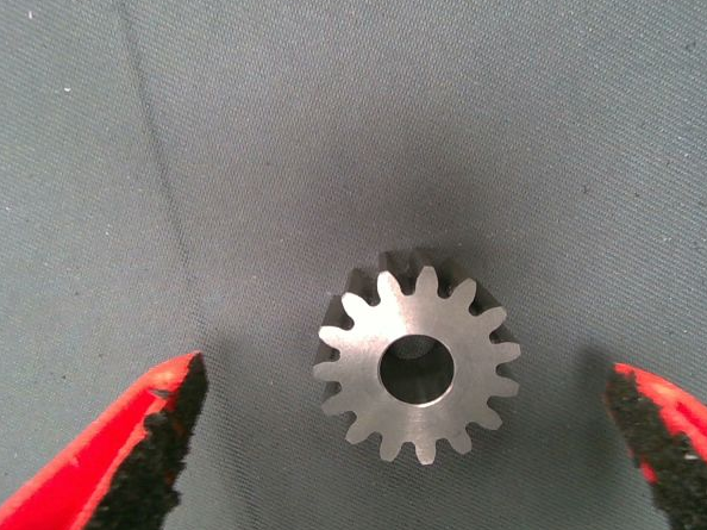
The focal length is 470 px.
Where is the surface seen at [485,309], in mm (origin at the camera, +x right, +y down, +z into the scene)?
(27, 9, 93)

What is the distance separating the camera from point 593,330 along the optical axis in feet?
0.386

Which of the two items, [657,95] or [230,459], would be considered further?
[230,459]

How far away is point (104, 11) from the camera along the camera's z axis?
10.9cm

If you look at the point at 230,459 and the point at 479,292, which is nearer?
the point at 479,292

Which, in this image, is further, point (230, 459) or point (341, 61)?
point (230, 459)

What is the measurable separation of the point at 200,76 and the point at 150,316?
6.1 centimetres

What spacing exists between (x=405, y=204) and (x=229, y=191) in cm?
4.3

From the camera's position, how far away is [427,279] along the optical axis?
9.2 centimetres

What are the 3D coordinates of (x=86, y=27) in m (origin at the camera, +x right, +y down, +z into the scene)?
(-0.063, -0.056, 0.110)

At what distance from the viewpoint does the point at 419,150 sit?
0.111m

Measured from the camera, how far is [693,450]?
0.227ft

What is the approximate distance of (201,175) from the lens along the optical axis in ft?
0.376

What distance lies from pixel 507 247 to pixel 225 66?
81 millimetres

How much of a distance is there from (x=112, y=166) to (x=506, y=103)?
0.097 meters

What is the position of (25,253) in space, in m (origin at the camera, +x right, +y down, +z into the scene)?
(-0.085, -0.003, 0.121)

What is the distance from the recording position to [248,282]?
0.391 ft

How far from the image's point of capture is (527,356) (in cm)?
12.0

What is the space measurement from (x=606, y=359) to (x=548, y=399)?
18mm

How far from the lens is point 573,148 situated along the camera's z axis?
11.0 centimetres

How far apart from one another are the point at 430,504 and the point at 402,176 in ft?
0.297
